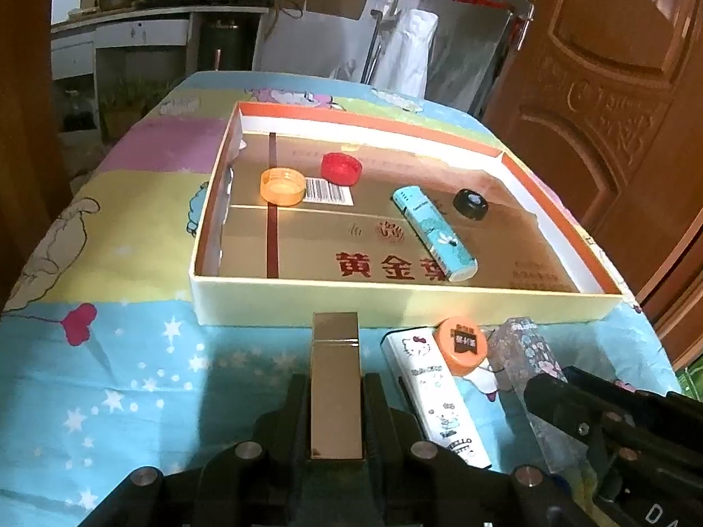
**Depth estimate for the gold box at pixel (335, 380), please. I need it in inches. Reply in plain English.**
The range from the camera to the gold box at pixel (335, 380) is 4.6 in.

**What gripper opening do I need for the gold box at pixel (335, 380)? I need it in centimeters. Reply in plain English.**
The real width of the gold box at pixel (335, 380) is roughly 1.8 cm.

